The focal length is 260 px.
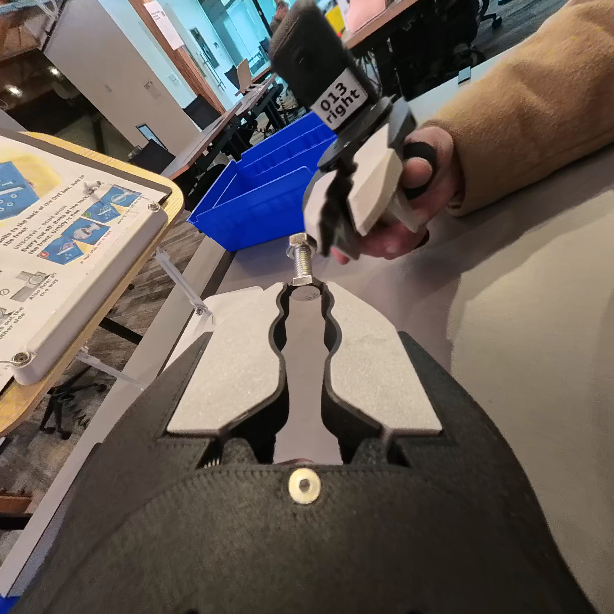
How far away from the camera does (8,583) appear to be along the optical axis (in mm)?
331

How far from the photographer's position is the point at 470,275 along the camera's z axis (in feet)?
0.793

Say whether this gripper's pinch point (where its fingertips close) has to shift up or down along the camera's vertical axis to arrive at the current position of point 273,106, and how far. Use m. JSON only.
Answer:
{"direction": "up", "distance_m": 2.779}

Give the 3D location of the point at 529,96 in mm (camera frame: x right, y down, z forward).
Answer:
(192, -182, 222)

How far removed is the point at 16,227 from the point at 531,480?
47.8cm

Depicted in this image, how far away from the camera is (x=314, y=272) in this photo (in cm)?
36.6

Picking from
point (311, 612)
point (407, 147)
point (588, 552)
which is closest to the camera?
point (311, 612)

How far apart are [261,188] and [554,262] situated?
1.127 ft

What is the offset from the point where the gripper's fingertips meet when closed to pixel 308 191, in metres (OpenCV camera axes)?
(0.001, -0.091, 0.082)

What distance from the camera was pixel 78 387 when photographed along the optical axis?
7.106ft

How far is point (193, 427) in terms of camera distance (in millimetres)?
63

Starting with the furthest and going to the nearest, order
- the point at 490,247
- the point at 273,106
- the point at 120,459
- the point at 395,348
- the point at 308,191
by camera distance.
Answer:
the point at 273,106, the point at 490,247, the point at 308,191, the point at 395,348, the point at 120,459

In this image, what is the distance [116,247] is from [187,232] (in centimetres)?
387.7

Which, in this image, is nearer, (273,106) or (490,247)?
(490,247)

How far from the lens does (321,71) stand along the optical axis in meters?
0.195

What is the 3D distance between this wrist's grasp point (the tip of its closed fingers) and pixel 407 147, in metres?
0.140

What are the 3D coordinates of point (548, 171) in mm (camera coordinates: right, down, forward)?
(234, -131, 250)

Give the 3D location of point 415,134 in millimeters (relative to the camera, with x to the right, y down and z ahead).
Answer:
(92, -147, 220)

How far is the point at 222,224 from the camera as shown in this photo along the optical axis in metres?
0.472

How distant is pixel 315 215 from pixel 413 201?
10.6cm

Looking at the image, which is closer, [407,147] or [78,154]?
[407,147]

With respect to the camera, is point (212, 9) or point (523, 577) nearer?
point (523, 577)

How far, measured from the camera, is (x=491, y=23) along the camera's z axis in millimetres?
2373

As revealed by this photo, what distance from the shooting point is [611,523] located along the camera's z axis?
0.128 m

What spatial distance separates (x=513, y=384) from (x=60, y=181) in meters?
0.494

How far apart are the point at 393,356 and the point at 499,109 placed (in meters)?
0.279

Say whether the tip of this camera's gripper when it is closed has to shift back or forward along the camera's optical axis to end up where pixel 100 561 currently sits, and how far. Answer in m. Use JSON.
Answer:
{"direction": "back", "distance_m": 0.102}
